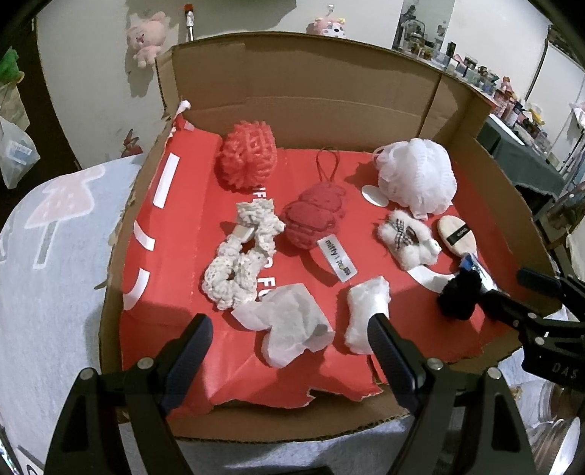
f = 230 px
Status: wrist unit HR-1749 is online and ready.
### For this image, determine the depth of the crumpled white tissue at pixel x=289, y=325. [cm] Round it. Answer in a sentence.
By my estimate, the crumpled white tissue at pixel x=289, y=325 is 13 cm from the camera.

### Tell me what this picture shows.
An open cardboard box with a red lining holds an assortment of small soft-looking objects, with black gripper parts visible at the edges of the view.

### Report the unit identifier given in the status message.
HR-1749

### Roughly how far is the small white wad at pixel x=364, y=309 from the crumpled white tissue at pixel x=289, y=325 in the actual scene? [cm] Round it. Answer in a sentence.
The vector from the small white wad at pixel x=364, y=309 to the crumpled white tissue at pixel x=289, y=325 has a length of 5 cm.

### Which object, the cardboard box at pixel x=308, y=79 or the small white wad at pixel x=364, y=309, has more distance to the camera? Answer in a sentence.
When the cardboard box at pixel x=308, y=79 and the small white wad at pixel x=364, y=309 are compared by camera distance, the farther is the cardboard box.

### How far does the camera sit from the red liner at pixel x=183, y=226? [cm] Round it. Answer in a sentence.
By my estimate, the red liner at pixel x=183, y=226 is 16 cm from the camera.

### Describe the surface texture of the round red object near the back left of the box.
It has a bumpy, knobbly surface.

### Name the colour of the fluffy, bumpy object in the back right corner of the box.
It is white.

